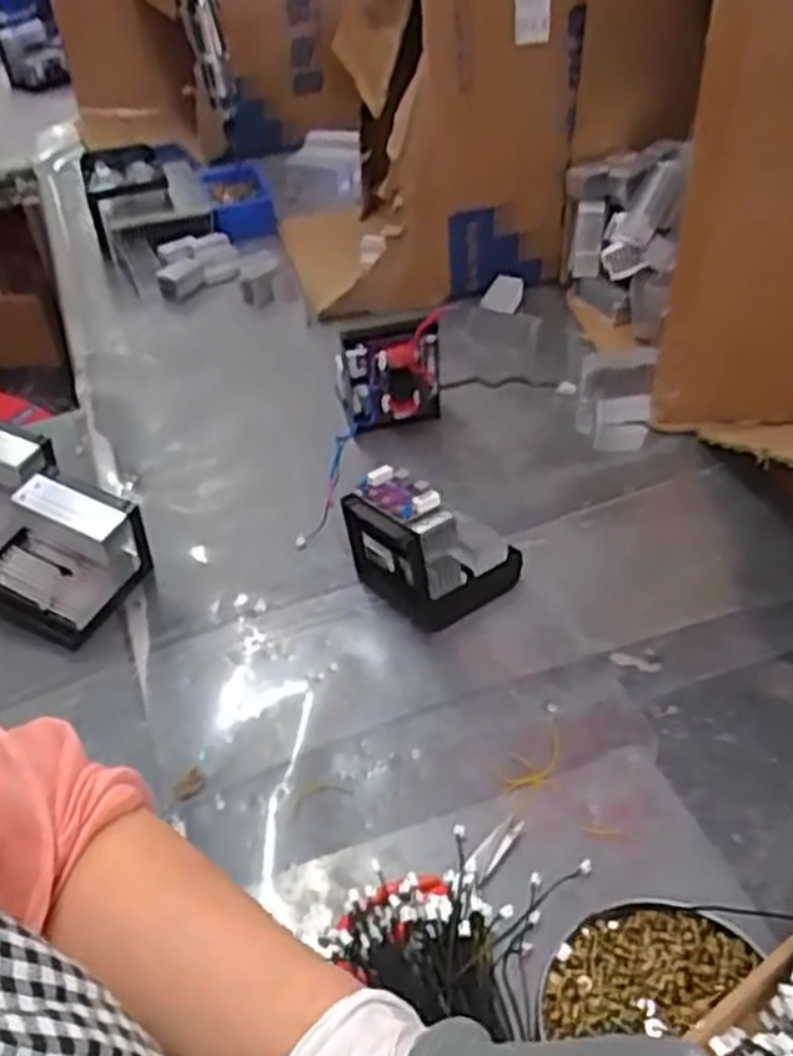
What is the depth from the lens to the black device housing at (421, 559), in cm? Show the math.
Edge pixels: (343, 496), (491, 602)
Physical span across the line of sight ≈ 16.3 cm
Span in the image = √((491 − 343)² + (602 − 496)²) = 182 px
Focal length ≈ 930 px
Distance from the camera = focal length × physical span ÷ span in the image = 930 × 16.3 ÷ 182 = 83.3 cm
